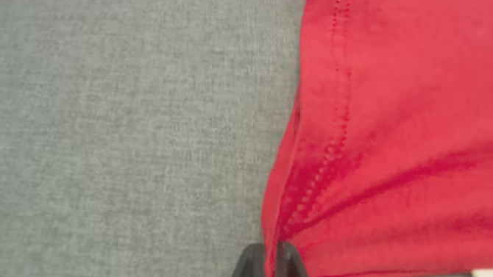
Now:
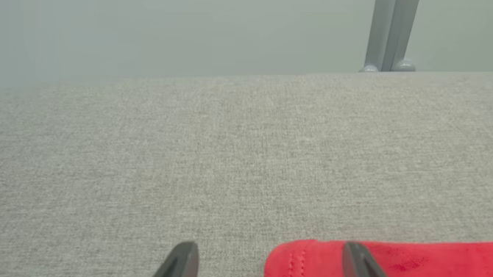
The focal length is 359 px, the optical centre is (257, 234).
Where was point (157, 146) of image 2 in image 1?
out of view
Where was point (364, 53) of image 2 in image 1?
out of view
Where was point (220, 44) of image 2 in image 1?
out of view
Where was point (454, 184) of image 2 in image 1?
out of view
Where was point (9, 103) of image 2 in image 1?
out of view
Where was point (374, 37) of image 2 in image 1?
out of view
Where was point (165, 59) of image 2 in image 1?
out of view
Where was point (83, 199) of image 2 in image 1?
out of view
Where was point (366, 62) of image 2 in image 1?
out of view
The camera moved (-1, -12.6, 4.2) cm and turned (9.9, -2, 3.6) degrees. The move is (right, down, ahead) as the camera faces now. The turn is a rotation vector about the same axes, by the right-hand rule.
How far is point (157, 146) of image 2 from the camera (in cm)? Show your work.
Same point in image 1: out of view, so can't triangulate
Estimated depth ≈ 22.1 cm
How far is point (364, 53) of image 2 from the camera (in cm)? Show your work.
Same point in image 1: out of view, so can't triangulate
Estimated depth ≈ 58.8 cm
